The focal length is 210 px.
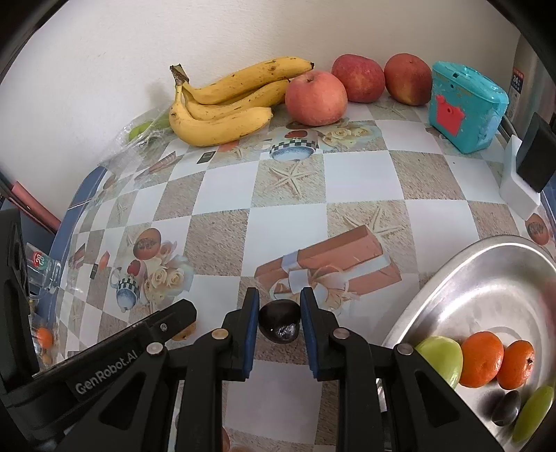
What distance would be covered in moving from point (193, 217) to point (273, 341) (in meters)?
0.150

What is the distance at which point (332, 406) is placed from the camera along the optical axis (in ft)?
0.335

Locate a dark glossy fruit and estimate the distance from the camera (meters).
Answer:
[280,327], 0.105 meters

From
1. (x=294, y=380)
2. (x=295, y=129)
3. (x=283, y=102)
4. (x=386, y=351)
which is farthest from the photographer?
(x=283, y=102)

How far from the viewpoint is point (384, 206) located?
6.03 inches

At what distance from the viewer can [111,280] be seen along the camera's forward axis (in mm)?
211

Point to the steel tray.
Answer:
(487, 278)

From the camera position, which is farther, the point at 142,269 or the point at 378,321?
the point at 142,269

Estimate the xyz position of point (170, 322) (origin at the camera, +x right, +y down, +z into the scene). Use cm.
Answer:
(-6.5, 5.1, 11.1)

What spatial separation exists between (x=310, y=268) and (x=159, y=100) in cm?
44.1

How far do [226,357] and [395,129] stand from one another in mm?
256

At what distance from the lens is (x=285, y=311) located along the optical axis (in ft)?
0.357

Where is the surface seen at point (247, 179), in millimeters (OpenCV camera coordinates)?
(-29, -59, 206)

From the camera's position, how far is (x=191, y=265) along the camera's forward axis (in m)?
0.182

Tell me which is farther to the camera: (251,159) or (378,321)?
(251,159)

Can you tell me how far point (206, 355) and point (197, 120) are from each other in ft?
0.951

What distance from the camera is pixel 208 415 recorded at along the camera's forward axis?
0.131 ft

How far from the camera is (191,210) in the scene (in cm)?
21.1

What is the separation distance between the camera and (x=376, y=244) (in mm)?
142
